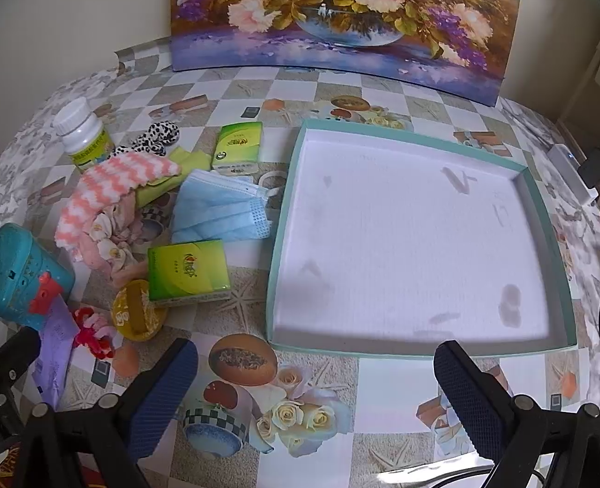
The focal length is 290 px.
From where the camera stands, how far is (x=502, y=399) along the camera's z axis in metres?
0.057

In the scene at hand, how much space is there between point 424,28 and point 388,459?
55.7 centimetres

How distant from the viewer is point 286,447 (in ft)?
0.551

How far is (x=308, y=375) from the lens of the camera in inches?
7.72

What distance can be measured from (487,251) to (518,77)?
1.566 ft

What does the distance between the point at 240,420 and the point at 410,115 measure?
0.407 metres

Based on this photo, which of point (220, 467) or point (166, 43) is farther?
point (166, 43)

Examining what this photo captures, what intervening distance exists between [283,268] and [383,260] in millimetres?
86

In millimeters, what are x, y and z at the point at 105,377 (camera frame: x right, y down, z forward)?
(-173, 114, 186)

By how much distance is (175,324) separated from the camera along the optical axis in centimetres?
21.3

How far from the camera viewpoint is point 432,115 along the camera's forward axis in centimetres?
35.5

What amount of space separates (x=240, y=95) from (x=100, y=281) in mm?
309

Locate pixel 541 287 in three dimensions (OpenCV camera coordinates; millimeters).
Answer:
(262, 44, 223)

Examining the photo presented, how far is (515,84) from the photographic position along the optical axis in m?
0.404

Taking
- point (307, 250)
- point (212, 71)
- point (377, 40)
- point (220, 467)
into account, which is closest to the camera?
point (220, 467)

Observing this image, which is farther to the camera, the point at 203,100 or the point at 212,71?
the point at 212,71

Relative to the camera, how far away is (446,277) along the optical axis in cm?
23.1

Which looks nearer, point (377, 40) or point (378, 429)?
point (378, 429)

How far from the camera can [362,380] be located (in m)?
0.194

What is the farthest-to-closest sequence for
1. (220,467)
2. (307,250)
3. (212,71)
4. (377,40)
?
1. (212,71)
2. (377,40)
3. (307,250)
4. (220,467)

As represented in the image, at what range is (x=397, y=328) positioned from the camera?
0.690ft

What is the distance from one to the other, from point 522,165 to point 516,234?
10.3 centimetres

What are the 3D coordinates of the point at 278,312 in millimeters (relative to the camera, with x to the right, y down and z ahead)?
(-17, 54, 217)
